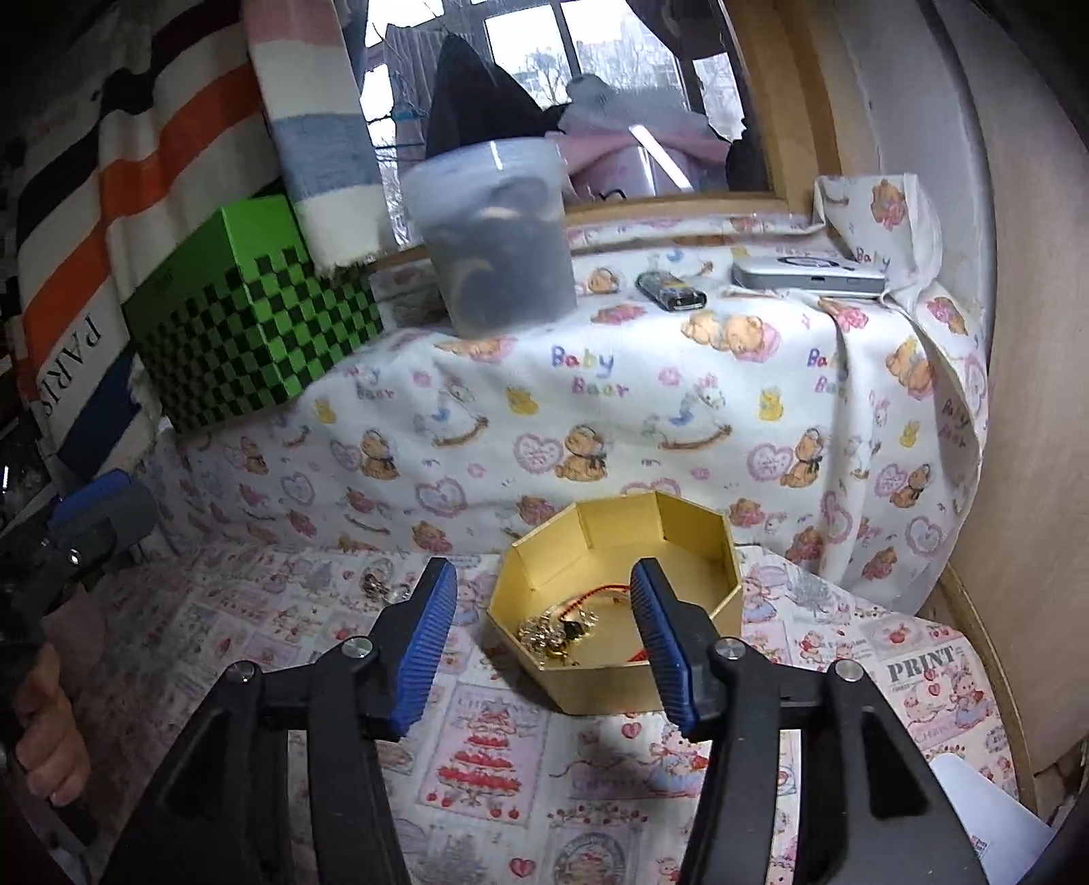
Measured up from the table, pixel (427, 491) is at 0.056 meters.
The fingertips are 0.096 meters off the table.
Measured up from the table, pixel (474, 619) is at 0.000 meters.
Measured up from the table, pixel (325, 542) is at 0.000 meters.
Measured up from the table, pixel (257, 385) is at 0.156 meters.
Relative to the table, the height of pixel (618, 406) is 0.105 meters.
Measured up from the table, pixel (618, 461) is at 0.068 meters.
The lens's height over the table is 0.191 meters.
